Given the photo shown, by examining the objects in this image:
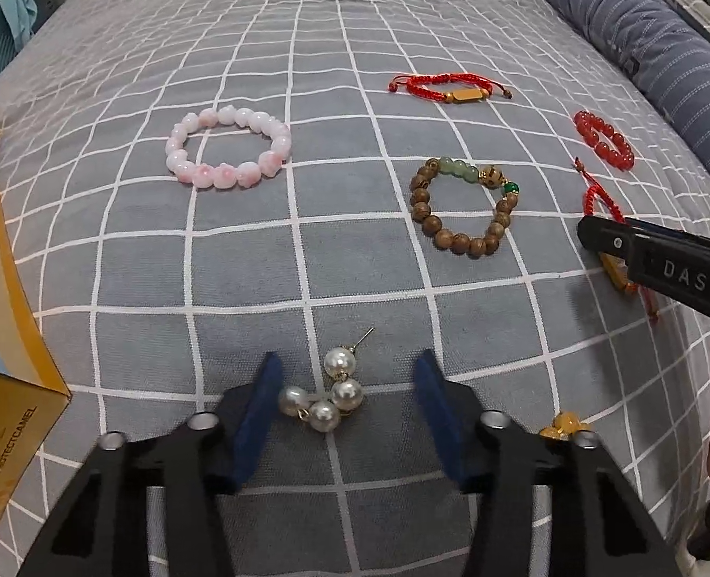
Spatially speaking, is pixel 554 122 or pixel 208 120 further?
pixel 554 122

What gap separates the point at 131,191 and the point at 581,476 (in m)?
0.21

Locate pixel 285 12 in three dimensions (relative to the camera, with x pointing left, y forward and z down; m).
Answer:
(0.082, 0.277, -0.331)

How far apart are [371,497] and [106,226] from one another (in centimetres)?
17.3

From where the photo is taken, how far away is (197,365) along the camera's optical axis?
11.1 centimetres

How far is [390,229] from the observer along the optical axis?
141mm

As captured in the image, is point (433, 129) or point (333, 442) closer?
point (333, 442)

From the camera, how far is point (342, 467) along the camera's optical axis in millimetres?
104

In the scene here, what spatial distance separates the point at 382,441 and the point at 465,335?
2.11 inches

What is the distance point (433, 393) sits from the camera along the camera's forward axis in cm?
9.6

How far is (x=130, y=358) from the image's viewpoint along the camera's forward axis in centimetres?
10.7

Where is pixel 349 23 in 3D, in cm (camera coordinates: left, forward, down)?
(0.4, 26.4, -28.6)

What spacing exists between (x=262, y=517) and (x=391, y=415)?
0.205ft

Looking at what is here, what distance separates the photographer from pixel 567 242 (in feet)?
0.50

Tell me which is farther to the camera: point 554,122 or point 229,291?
point 554,122

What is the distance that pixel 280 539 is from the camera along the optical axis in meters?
0.09

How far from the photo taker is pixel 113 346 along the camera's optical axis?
0.353ft
